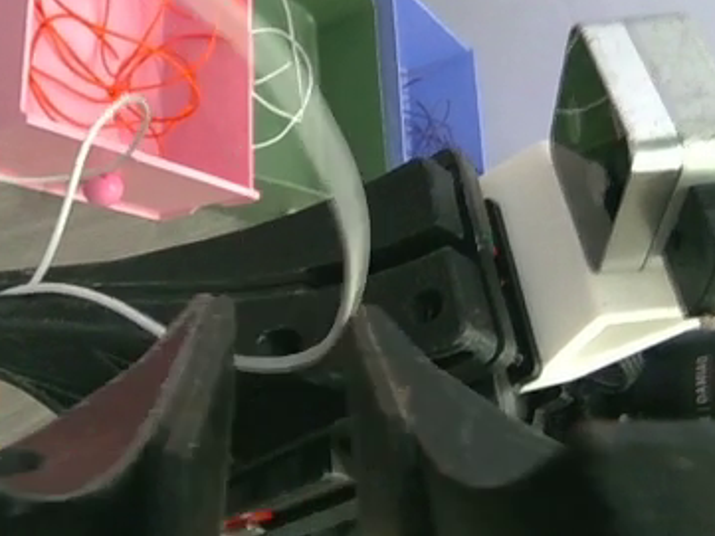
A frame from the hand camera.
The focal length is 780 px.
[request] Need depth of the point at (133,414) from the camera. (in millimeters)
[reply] 86 mm
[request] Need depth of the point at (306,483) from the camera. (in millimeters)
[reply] 184 mm
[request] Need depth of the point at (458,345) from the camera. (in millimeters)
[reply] 157 mm
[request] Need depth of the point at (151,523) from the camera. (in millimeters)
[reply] 62 mm
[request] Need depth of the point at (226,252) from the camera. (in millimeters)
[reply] 183 mm
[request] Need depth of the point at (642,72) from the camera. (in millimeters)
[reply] 152 mm
